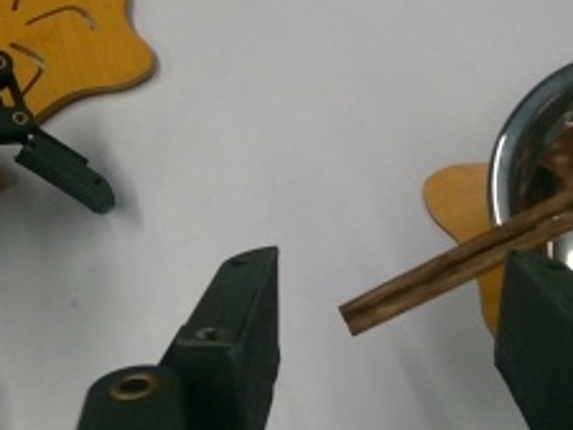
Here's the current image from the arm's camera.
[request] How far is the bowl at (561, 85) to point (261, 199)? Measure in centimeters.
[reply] 12.8 centimeters
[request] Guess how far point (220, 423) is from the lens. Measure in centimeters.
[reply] 7.4 centimeters
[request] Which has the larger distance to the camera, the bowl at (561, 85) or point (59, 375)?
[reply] point (59, 375)
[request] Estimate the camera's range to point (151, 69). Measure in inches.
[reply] 11.5 inches
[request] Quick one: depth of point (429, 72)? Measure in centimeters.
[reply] 26.8 centimeters
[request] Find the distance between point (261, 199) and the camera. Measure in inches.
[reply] 9.7 inches
